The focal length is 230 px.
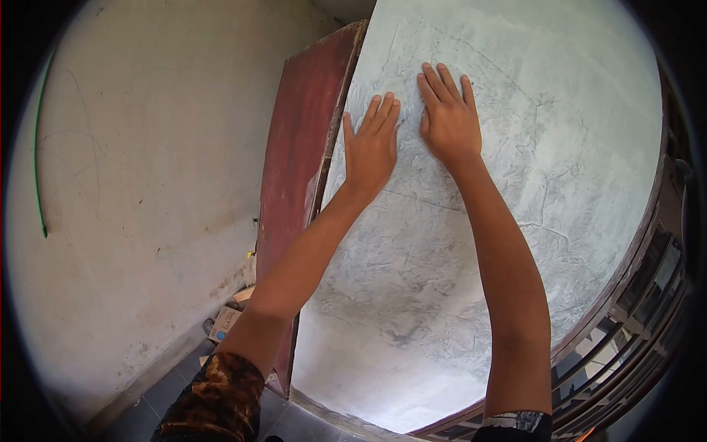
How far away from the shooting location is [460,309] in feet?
1.333

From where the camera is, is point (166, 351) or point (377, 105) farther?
point (166, 351)

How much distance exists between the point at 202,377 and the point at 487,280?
0.349m

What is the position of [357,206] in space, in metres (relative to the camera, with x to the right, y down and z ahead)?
(0.007, -0.031, 0.339)

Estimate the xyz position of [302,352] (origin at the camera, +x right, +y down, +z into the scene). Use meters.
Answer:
(-0.187, 0.464, 0.725)

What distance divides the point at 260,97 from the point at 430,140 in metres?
1.351

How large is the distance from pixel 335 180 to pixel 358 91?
0.170 meters

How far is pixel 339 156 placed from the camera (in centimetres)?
39.8

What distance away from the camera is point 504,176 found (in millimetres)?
291

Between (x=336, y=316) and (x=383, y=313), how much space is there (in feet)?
0.451

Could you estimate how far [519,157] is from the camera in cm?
26.9

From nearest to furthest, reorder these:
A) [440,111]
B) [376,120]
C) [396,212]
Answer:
[440,111], [376,120], [396,212]

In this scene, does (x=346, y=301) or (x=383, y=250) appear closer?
(x=383, y=250)

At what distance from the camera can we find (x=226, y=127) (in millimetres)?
1089

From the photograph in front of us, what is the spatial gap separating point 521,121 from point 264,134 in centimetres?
151.4

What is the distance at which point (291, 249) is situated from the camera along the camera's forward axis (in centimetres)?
31.2

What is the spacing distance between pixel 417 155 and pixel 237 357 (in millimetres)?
381

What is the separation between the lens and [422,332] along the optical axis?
0.464m

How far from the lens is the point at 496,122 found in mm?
266

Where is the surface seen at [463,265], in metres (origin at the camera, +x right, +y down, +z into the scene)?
(0.201, 0.071, 0.374)

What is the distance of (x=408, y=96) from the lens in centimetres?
30.8

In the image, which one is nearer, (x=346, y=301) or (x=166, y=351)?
(x=346, y=301)

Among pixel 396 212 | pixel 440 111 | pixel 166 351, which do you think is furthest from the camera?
pixel 166 351
